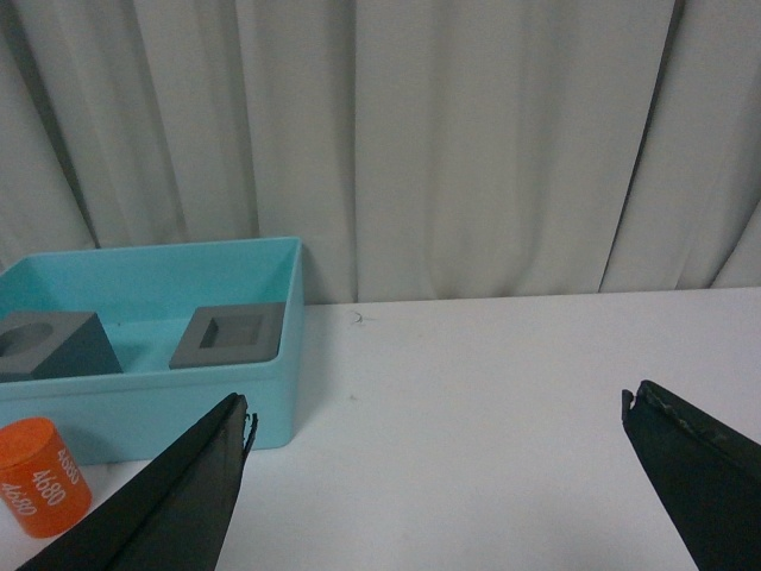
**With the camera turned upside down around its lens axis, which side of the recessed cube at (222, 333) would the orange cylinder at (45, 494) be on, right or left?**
right

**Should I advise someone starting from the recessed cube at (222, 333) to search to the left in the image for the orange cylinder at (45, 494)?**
yes

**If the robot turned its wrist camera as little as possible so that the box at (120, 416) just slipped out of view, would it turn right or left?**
right

